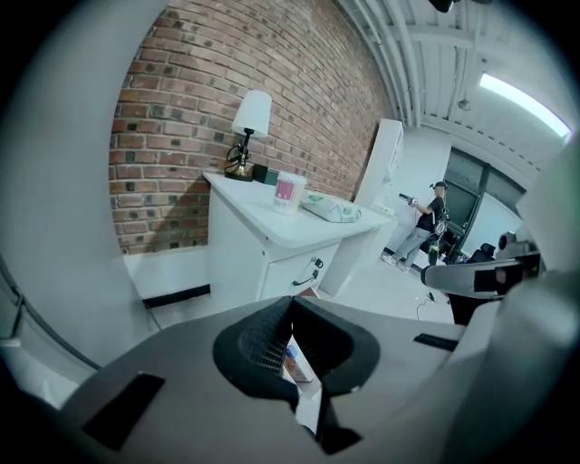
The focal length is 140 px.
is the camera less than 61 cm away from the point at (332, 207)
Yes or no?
Yes.
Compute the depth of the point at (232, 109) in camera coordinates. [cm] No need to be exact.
About 50 cm.
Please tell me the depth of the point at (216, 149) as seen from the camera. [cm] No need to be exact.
About 56 cm.
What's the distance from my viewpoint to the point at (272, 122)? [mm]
About 668 mm.
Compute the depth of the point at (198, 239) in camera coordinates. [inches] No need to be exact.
About 27 in.
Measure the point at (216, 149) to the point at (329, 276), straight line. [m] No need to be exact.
About 1.25 m.
